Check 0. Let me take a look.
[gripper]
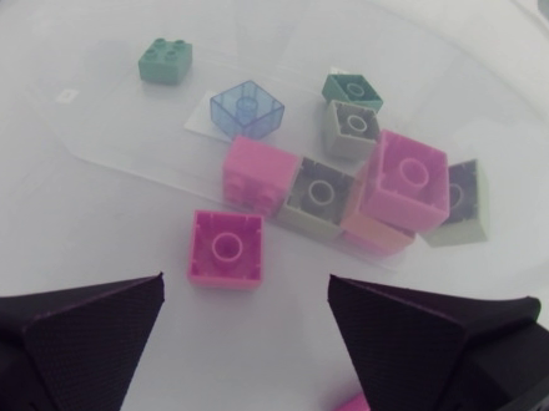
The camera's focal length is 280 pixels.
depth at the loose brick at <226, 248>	13 centimetres
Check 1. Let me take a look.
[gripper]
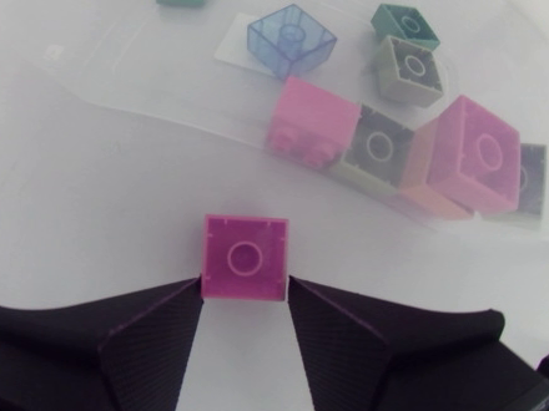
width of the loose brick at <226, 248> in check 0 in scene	3 centimetres
